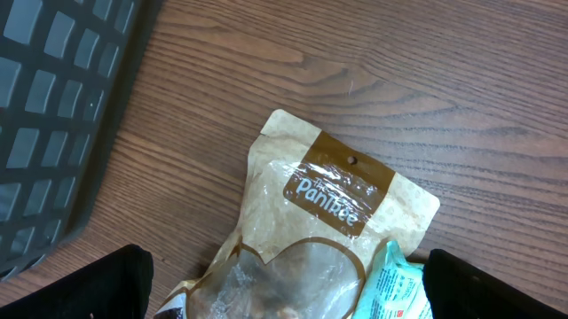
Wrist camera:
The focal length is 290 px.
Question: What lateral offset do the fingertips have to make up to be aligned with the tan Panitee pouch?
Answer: Maybe 0.036m to the right.

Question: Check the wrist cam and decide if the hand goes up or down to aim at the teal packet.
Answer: Go down to aim at the teal packet.

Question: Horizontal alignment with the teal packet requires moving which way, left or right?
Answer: Right, as far as I can tell.

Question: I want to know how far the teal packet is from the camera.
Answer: I'd estimate 0.204m.

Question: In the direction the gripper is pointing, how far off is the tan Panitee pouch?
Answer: 0.114m ahead.

